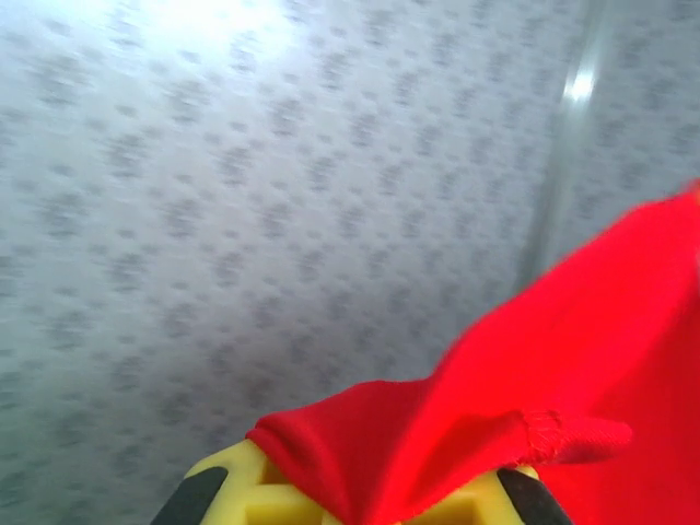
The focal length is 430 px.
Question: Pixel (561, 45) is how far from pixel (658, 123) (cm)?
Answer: about 20.9 cm

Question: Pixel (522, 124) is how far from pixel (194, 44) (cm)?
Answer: about 55.0 cm

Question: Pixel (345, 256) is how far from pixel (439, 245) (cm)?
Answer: about 18.6 cm

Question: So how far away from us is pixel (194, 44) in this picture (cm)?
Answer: about 44.9 cm

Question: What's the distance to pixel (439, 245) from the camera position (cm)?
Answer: about 73.2 cm

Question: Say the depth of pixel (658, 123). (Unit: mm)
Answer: about 678 mm

